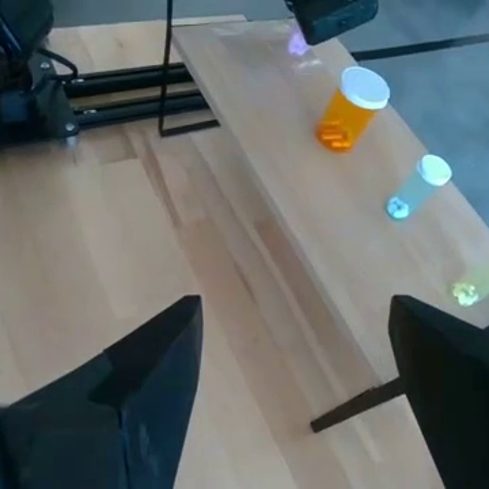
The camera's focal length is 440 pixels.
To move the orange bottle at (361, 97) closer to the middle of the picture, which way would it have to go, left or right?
Left.
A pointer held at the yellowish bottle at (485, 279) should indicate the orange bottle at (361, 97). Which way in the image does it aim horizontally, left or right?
Left.
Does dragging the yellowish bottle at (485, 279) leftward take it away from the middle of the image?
No.
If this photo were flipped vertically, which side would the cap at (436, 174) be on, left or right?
Right.
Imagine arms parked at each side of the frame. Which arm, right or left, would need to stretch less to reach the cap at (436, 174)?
Right.
